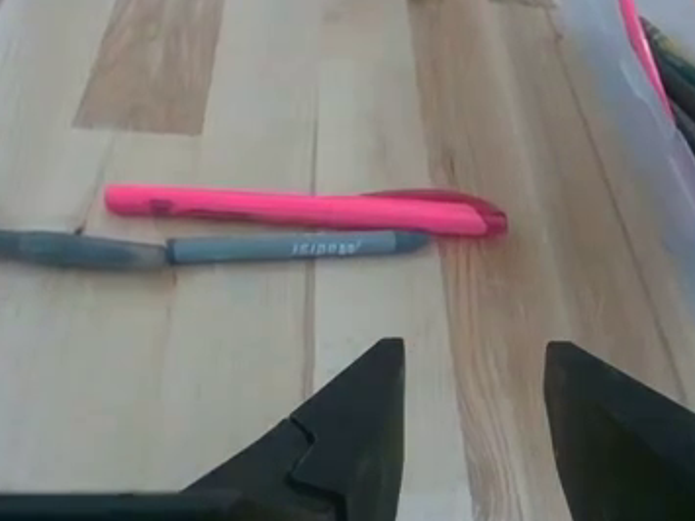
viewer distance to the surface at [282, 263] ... 21.7 centimetres
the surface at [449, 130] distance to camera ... 26.3 centimetres
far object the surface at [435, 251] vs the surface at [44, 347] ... the surface at [435, 251]
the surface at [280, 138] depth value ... 25.2 centimetres
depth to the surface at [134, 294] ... 20.5 centimetres
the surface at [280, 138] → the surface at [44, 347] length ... 11.2 centimetres
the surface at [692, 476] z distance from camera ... 5.9 centimetres
